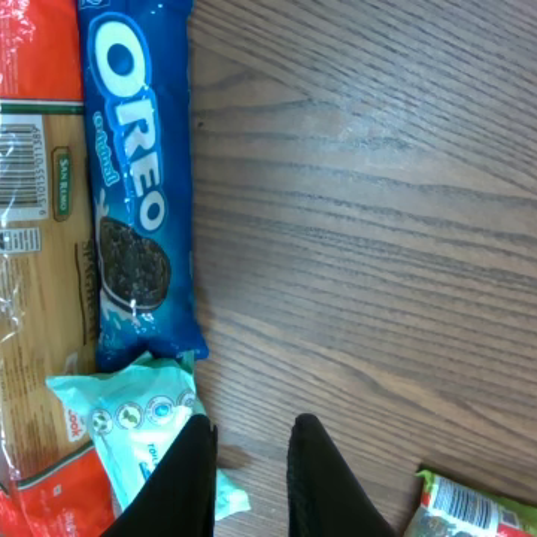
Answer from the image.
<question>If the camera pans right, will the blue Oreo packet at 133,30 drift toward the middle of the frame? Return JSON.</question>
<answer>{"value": "no"}</answer>
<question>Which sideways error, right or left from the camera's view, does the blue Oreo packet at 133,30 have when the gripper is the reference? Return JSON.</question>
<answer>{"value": "left"}</answer>
